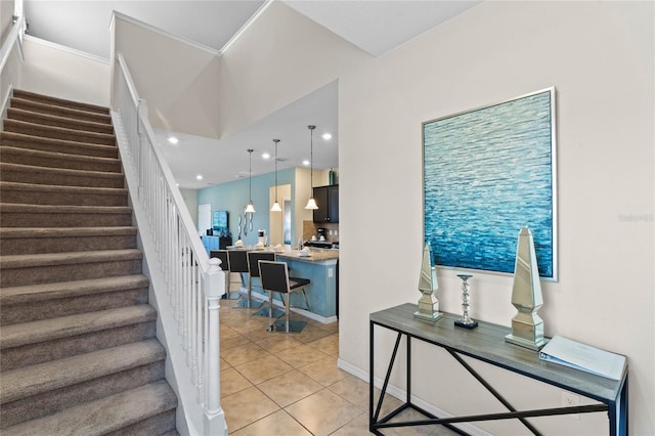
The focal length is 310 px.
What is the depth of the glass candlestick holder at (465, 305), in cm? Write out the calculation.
Edges: (466, 274), (466, 328)
True size ≈ 31.0 cm
Apparent size = 328 - 274 = 54 px
Distance = focal length × true size / apparent size = 310 × 31.0 / 54 = 178.0 cm
